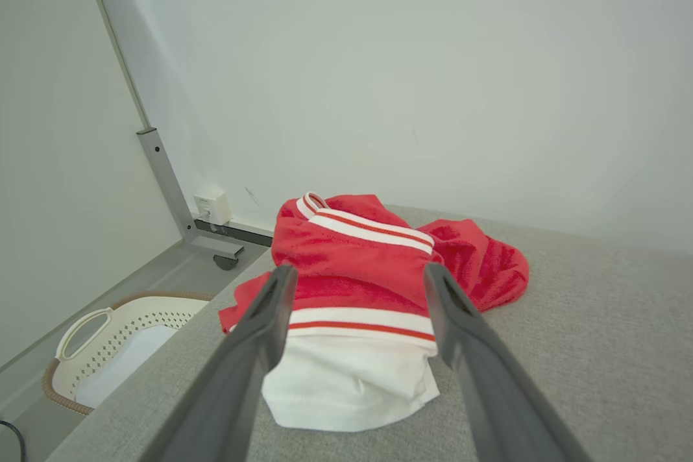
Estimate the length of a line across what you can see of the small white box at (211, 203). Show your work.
True size ≈ 10.9 cm
Edges: (206, 188), (219, 224)
Size in the image = √((219 − 206)² + (224 − 188)²) = 38 px
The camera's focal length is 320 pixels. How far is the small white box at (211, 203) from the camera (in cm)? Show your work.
Distance = focal length × true size ÷ size in the image = 320 × 10.9 ÷ 38 = 91.8 cm
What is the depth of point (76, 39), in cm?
57.6
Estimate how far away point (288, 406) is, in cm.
17.6
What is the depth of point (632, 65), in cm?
41.6
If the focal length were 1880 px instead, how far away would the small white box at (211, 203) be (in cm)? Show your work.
Distance = focal length × true size ÷ size in the image = 1880 × 10.9 ÷ 38 = 539.3 cm
